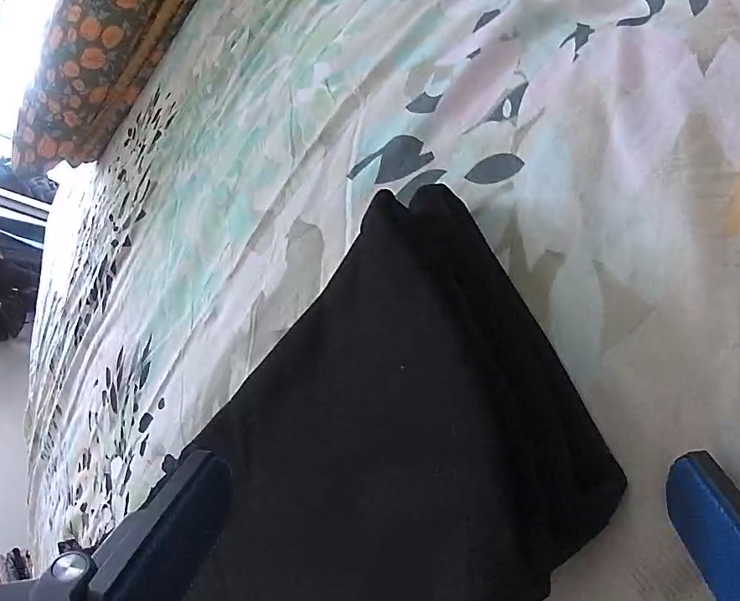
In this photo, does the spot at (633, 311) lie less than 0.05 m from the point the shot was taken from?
No
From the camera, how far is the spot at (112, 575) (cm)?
Close to 6.8 cm.
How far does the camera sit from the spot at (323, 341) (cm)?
21.0 cm, roughly.
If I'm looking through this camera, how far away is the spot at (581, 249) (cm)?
Its depth is about 14.0 cm.
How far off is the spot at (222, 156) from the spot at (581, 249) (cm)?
About 37.4 cm.
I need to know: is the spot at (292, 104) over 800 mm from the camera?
No
